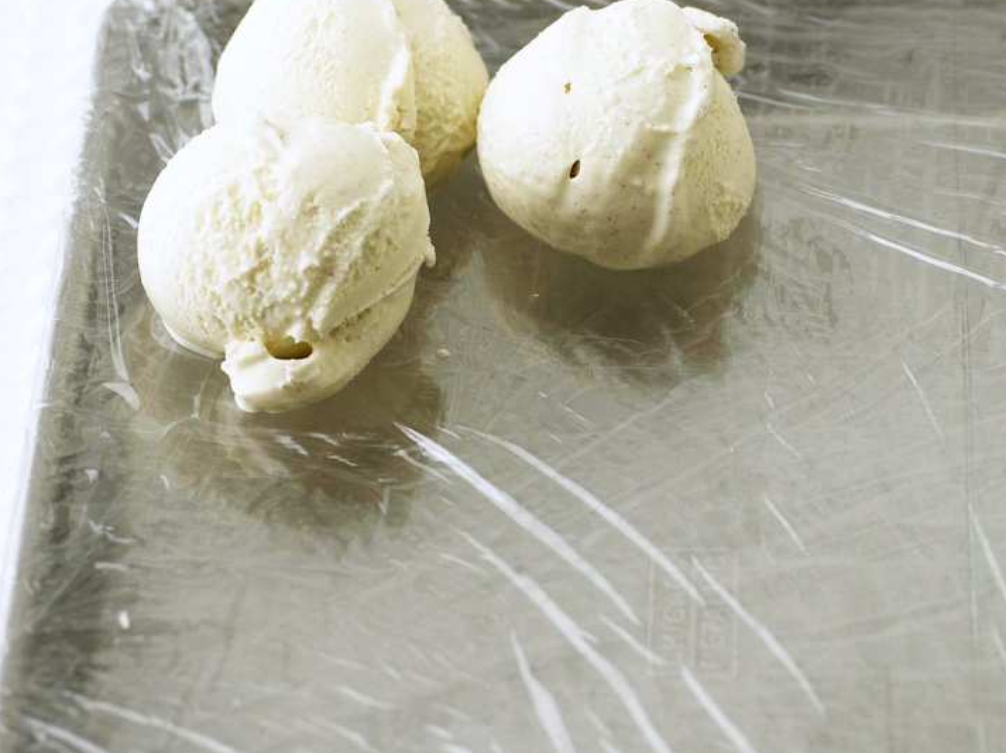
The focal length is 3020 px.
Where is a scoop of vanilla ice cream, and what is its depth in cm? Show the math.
Pixel: (285, 253)
Edge pixels: (181, 340), (408, 144)
Apparent span = sqrt((408 - 181)^2 + (340 - 144)^2) = 300 px
Actual span: about 5.8 cm
Depth = focal length * actual span / apparent span = 3020 * 5.8 / 300 = 58.4 cm
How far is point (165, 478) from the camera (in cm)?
59.6
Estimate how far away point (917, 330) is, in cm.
62.0
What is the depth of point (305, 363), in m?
0.589
